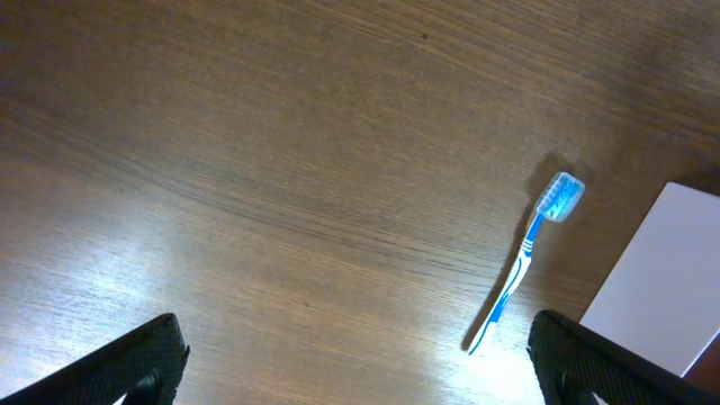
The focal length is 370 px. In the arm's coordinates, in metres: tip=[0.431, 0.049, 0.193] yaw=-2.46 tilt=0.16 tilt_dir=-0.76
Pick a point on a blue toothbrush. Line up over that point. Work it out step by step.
Blue toothbrush: at (560, 195)
Where the gripper would land: (366, 170)
Gap right in the image ≈ 0.150 m
Gap up in the image ≈ -0.016 m
Image right, in the arm's axes = (cos(yaw), sin(yaw)) = (cos(-2.46), sin(-2.46)) = (-0.777, -0.630)
Image up, in the arm's axes = (-sin(yaw), cos(yaw)) = (0.630, -0.777)
Move = gap right * image right + gap up * image up = 0.150 * (-0.777, -0.630) + (-0.016) * (0.630, -0.777) = (-0.127, -0.082) m
Goal = tip + move = (0.431, 0.049) + (-0.127, -0.082) = (0.304, -0.033) m
Length of the move = sqrt((-0.127)^2 + (-0.082)^2) = 0.151 m
Already lined up (within 0.02 m)? 0.151 >= 0.02, so no
